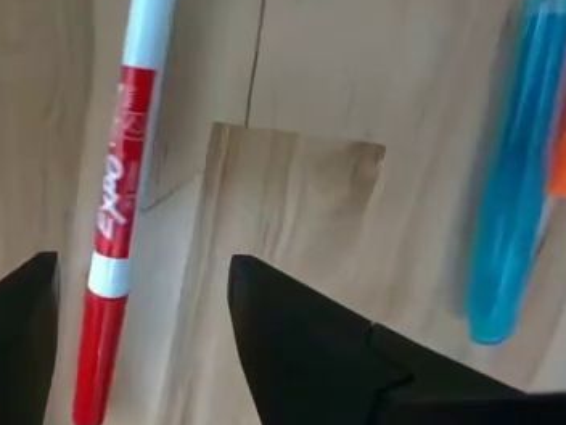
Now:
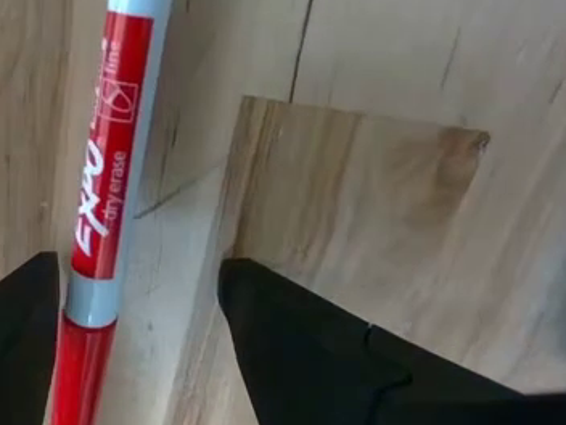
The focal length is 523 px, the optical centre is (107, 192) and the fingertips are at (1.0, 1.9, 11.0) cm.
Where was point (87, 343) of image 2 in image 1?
[106, 311]
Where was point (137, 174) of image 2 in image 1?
[145, 178]
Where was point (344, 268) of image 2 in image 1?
[293, 252]
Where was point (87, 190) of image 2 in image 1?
[109, 191]
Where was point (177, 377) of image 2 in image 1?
[173, 346]
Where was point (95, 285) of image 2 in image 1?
[113, 263]
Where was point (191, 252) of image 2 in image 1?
[180, 240]
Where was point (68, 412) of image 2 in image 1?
[90, 372]
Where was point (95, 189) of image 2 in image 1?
[116, 189]
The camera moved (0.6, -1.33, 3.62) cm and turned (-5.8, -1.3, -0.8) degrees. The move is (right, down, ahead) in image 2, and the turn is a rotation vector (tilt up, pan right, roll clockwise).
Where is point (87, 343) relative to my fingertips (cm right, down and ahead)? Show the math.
Same point in image 1: (106, 311)
Lens distortion: small
With the camera's turn undone = (106, 311) rotated by (5.8, 1.3, 0.8) degrees = (117, 256)
Disparity in y = 256 - 343 = -87 px
Pixels from centre = 256 - 192 = 64 px
Depth = (focal length · move down - pixels from centre · move ahead) / disparity = (523 · (-1.33) - 64 · 3.62) / (-87) = (-695.59 - 231.68) / (-87) = -927.27 / (-87) = 10.7 cm
Right of the camera = (x - centre x) · depth / focal length = (87 - 107) · 10.7 / 523 = -0.4 cm
Down from the camera = (y - centre y) · depth / focal length = (343 - 192) · 10.7 / 523 = 3.1 cm
From the fingertips = (right, down, depth) - fingertips = (-0.4, 3.1, 10.7) - (1.0, 1.9, 11.0) = (-1.4, 1.2, -0.3) cm
Would the fingertips close on that exact spot? maybe
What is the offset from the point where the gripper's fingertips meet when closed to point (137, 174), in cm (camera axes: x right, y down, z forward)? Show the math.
Same point in image 1: (145, 178)
Lens distortion: small
With the camera's turn undone = (145, 178) rotated by (5.8, 1.3, 0.8) degrees = (158, 125)
Disparity in y = 125 - 174 = -49 px
Pixels from centre = 125 - 192 = -67 px
Depth = (focal length · move down - pixels from centre · move ahead) / disparity = (523 · (-1.33) - (-67) · 3.62) / (-49) = (-695.59 - (-242.54)) / (-49) = -453.05 / (-49) = 9.2 cm
Right of the camera = (x - centre x) · depth / focal length = (137 - 107) · 9.2 / 523 = 0.5 cm
Down from the camera = (y - centre y) · depth / focal length = (174 - 192) · 9.2 / 523 = -0.3 cm
From the fingertips = (right, down, depth) - fingertips = (0.5, -0.3, 9.2) - (1.0, 1.9, 11.0) = (-0.5, -2.2, -1.8) cm
Would the fingertips close on that exact spot? no
